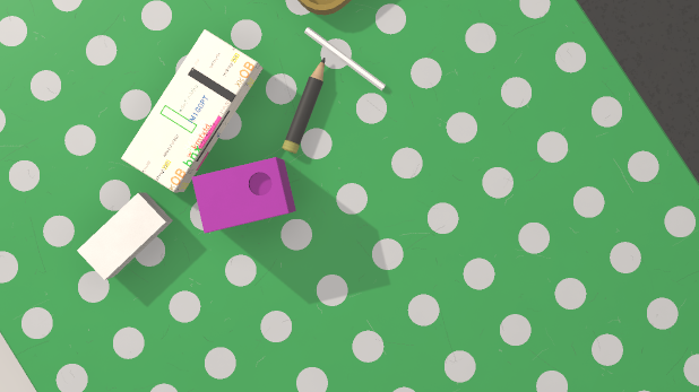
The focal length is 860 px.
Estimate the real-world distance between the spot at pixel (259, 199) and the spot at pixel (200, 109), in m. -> 0.094
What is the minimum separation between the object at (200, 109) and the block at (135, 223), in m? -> 0.017
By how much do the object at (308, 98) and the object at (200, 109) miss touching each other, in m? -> 0.040
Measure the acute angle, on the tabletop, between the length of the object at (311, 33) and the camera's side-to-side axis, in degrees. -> 37
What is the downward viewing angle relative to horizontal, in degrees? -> 89
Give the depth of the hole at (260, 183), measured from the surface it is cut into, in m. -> 0.006
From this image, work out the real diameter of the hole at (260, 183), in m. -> 0.018
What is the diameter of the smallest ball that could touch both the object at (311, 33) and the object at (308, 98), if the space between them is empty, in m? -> 0.008
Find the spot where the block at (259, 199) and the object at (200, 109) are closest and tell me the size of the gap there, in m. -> 0.010
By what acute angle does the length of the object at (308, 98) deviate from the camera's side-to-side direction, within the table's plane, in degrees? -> 69
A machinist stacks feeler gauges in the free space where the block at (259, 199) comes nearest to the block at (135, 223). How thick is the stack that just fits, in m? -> 0.036
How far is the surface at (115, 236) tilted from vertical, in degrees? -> 90
